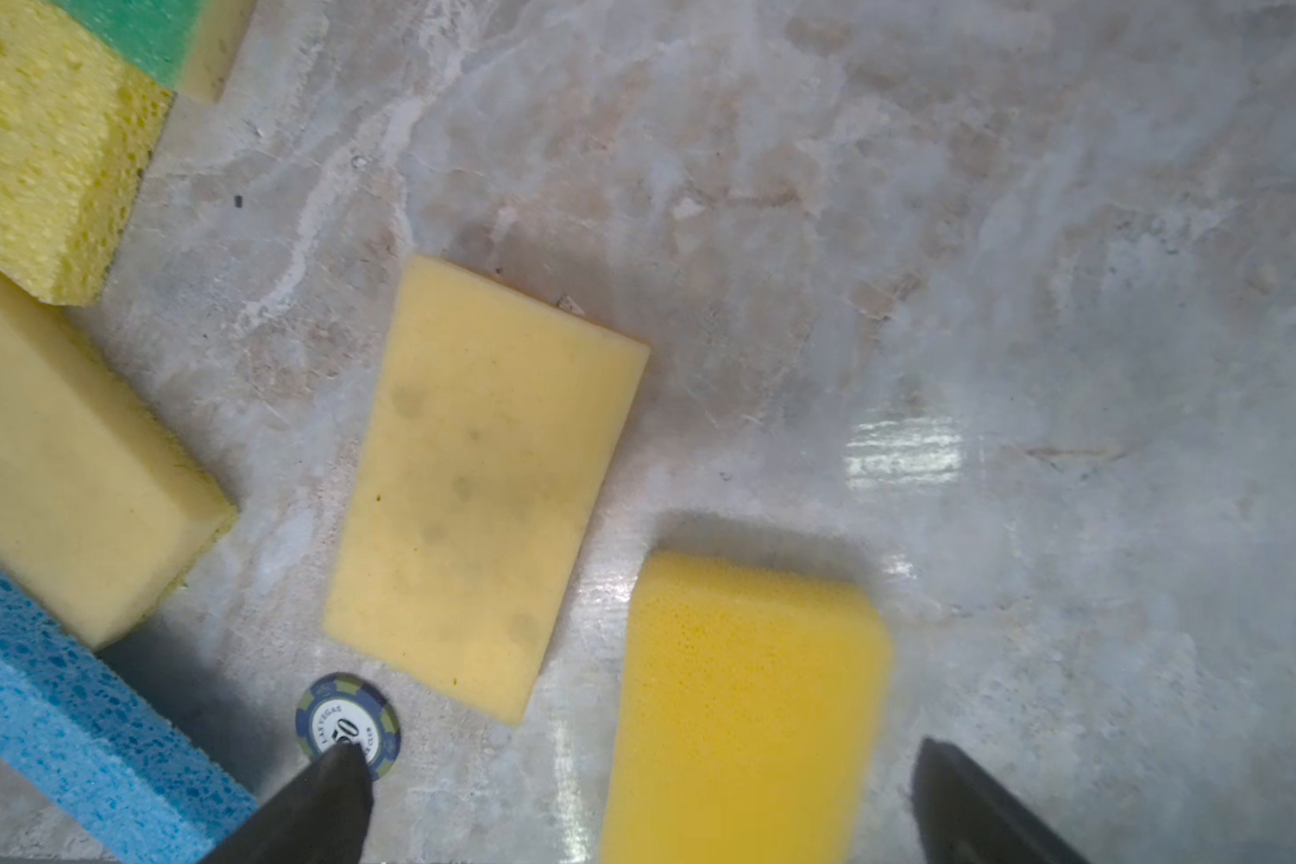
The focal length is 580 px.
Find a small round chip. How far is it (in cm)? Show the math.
Position in the image: (342, 712)
Endpoints: (298, 705), (400, 738)
Size in pixels = √((400 − 298)² + (738 − 705)²) = 107 px
Physical size ≈ 4.0 cm
Distance = focal length × physical size / size in pixels = 580 × 4.0 / 107 = 21.7 cm
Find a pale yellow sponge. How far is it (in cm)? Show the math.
Position in the image: (757, 669)
Endpoints: (616, 740), (860, 786)
Size in pixels = √((860 − 616)² + (786 − 740)²) = 248 px
Physical size ≈ 6.9 cm
Distance = focal length × physical size / size in pixels = 580 × 6.9 / 248 = 16.1 cm
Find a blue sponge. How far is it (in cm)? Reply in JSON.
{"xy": [26, 687], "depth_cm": 18.9}
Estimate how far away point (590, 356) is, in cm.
15.4
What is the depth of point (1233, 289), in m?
0.146
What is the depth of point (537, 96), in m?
0.163
